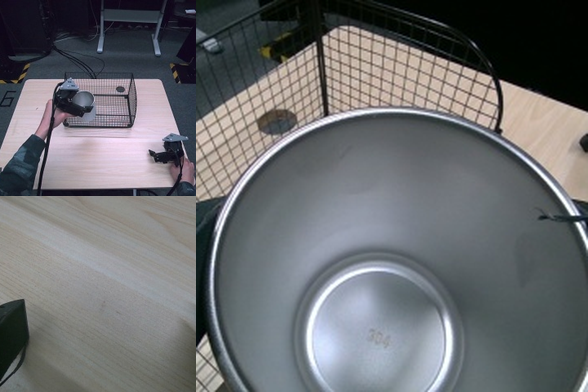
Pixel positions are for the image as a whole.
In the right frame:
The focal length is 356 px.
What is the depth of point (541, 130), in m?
0.450
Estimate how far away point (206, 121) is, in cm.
45.4
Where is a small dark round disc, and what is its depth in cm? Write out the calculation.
Position in the image: (278, 122)
Opposite edges: (256, 122), (297, 122)
Span in the image = 297 − 256 = 41 px
Real span ≈ 5.2 cm
Depth = focal length × real span / span in the image = 356 × 5.2 / 41 = 45.2 cm
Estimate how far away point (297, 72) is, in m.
0.504
